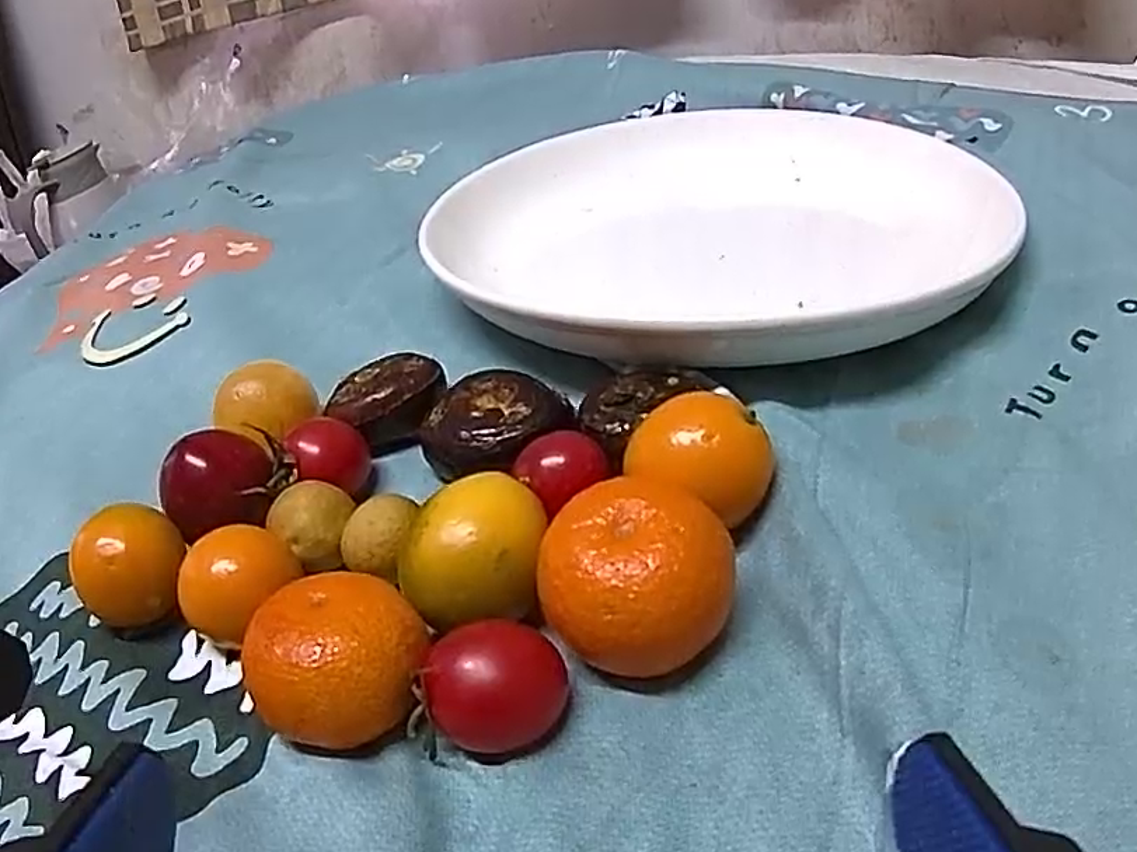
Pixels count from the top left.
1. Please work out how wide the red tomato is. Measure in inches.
1.2 in
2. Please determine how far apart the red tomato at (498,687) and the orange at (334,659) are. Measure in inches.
1.4 in
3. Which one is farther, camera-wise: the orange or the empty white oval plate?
The empty white oval plate
